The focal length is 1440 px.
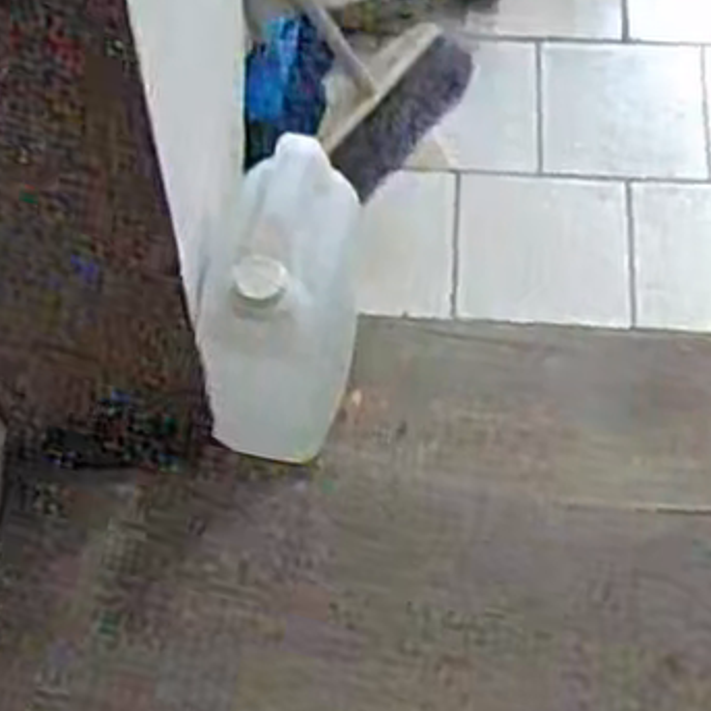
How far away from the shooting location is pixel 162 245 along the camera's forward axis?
1.041m

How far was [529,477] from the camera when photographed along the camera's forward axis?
4.632 ft

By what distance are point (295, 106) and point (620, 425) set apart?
513 millimetres

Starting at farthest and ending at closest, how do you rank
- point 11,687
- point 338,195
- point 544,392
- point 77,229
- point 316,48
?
1. point 316,48
2. point 544,392
3. point 338,195
4. point 11,687
5. point 77,229

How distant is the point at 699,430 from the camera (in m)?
1.450

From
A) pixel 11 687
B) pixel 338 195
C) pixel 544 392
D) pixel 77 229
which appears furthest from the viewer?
pixel 544 392

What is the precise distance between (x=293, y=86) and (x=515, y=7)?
36.4 centimetres

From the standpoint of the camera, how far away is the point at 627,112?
1.762m

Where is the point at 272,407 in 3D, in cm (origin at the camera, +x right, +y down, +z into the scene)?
(-7.0, 4.3, 120.7)

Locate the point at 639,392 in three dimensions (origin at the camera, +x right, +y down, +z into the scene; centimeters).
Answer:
(27.9, 3.6, 144.4)

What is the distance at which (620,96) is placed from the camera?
177.1 cm

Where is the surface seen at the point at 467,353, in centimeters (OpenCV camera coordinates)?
(10.7, -0.2, 139.9)

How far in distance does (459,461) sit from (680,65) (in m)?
0.679

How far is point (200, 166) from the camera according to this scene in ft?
4.914

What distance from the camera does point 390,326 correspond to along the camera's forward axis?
1.386 meters

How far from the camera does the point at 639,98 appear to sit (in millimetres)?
1771

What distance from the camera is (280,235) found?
3.922 feet

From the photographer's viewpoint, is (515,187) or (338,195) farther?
(515,187)

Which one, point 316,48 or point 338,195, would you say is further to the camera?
point 316,48

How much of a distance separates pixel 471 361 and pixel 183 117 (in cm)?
38.1

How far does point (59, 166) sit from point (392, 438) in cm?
56.7

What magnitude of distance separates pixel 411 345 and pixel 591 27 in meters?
0.635
